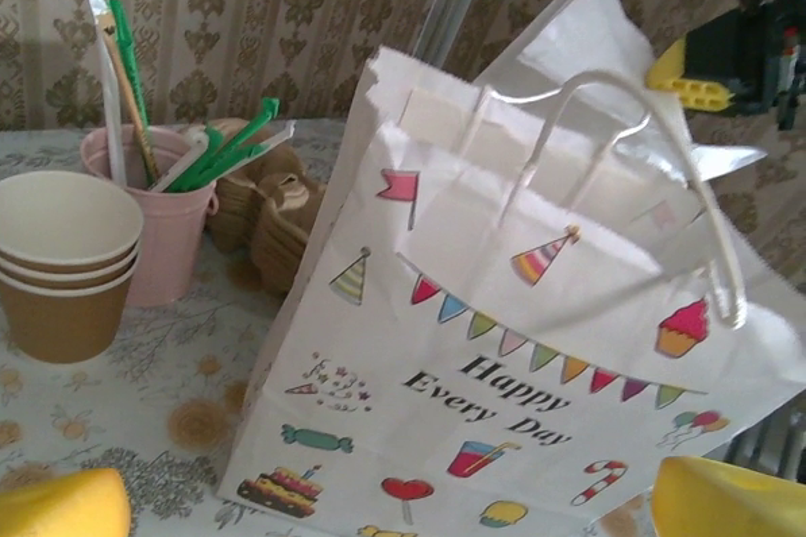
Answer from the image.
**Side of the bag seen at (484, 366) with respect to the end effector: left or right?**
Right

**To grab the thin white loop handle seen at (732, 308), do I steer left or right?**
Right

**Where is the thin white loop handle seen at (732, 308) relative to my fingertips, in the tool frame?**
Right 14.0 cm; down 2.4 cm; forward 11.7 cm

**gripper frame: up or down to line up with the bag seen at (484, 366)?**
Down

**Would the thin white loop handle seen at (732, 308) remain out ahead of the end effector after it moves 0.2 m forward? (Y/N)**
N

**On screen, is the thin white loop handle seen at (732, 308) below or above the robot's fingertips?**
Above

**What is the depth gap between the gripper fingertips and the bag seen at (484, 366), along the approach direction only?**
Approximately 12.7 cm

